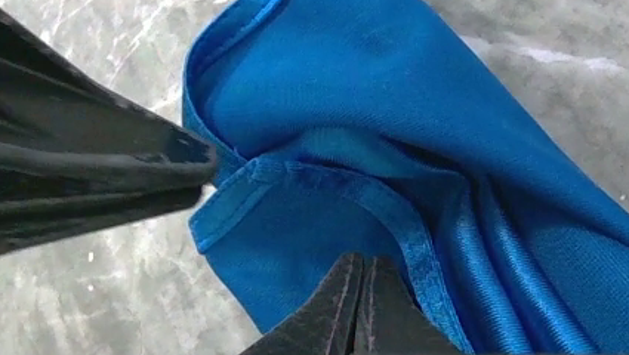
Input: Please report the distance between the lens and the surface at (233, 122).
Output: Around 15.4 centimeters.
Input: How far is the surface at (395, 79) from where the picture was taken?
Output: Roughly 13.5 centimeters.
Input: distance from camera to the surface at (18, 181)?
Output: I'd say 10.3 centimeters.
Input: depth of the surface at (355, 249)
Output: About 15.1 centimeters from the camera.
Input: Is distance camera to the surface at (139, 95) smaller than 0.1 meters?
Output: No
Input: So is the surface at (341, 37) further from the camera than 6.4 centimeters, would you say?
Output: Yes
